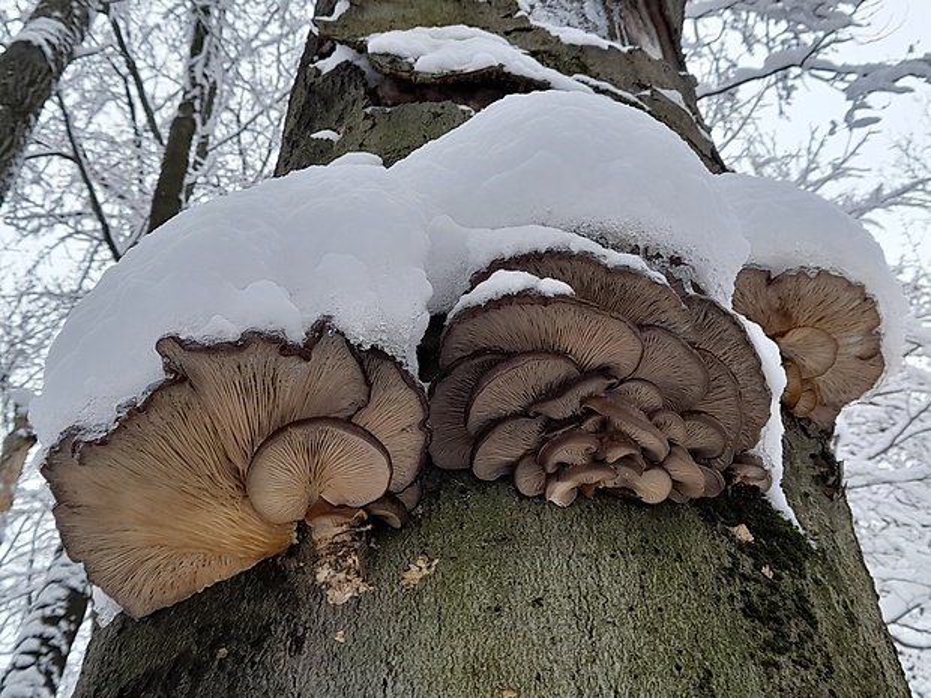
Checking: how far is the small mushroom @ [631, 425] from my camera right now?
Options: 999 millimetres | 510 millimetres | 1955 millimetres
510 millimetres
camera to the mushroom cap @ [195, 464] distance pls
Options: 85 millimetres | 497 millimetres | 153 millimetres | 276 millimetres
497 millimetres
